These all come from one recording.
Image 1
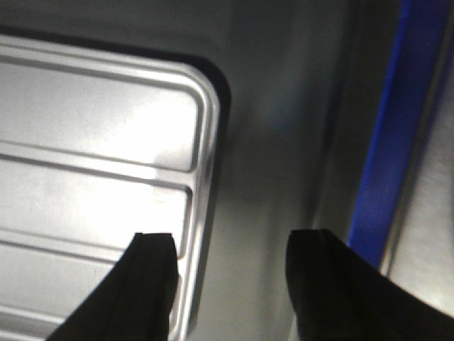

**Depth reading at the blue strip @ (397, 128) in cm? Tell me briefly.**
It's about 13.9 centimetres away.

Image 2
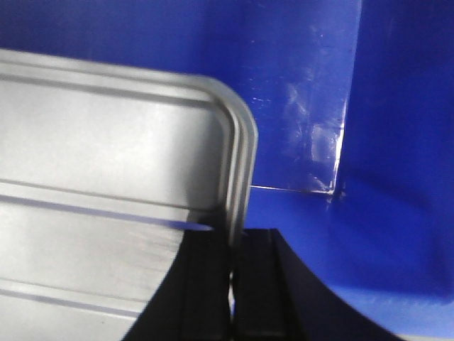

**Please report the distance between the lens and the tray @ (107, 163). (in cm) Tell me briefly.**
Estimated at 11.6 centimetres.

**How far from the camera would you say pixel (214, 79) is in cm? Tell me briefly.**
About 10.2 centimetres from the camera.

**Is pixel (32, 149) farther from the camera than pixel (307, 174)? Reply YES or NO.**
NO

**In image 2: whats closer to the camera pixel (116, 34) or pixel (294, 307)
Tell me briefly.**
It looks like pixel (294, 307) is nearer.

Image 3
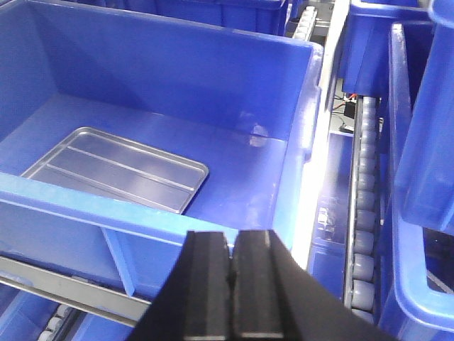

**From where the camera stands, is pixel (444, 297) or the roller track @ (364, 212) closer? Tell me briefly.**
Pixel (444, 297), it seems.

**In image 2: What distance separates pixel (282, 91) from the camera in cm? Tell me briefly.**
31.7 centimetres, roughly.

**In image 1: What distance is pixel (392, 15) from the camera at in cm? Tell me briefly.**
Estimated at 12.8 centimetres.

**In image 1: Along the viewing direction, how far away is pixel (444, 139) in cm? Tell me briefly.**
Somewhere near 13.7 centimetres.

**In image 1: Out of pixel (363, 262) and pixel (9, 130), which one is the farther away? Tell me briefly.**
I'd go with pixel (9, 130).

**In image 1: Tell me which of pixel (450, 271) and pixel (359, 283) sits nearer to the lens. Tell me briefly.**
Pixel (359, 283) is nearer.

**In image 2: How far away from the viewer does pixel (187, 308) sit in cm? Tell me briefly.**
The camera is 7.2 centimetres from pixel (187, 308).

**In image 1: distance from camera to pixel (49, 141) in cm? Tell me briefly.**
That's 15.3 centimetres.

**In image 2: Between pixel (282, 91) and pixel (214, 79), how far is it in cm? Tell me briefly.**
22.5 centimetres

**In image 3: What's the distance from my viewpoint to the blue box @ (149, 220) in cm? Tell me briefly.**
Its depth is about 26.5 centimetres.

